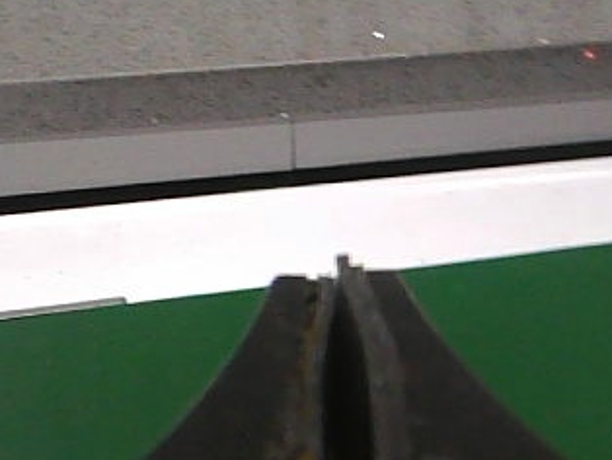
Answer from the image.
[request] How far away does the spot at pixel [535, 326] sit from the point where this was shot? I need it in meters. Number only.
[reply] 0.442
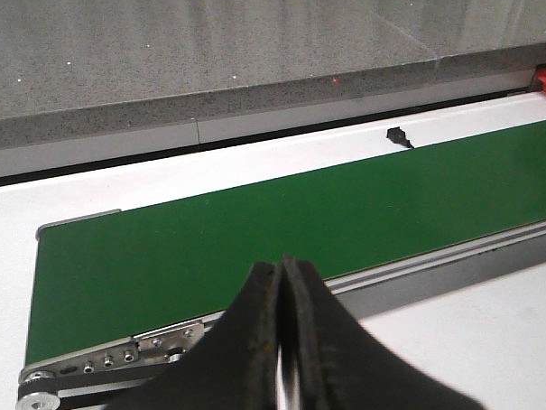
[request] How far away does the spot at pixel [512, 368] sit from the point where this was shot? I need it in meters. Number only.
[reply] 0.392
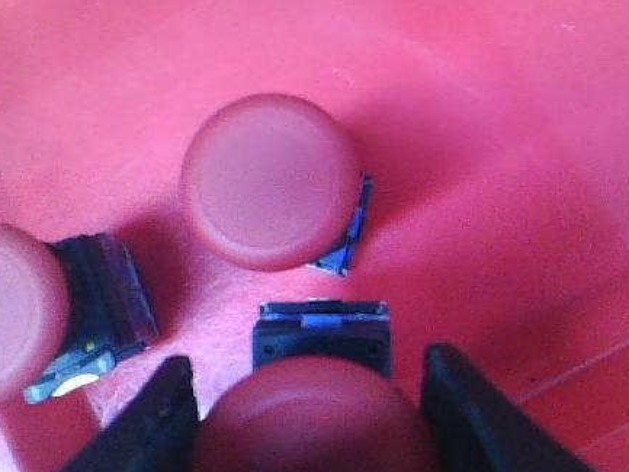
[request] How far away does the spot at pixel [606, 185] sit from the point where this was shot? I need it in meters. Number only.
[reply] 0.216
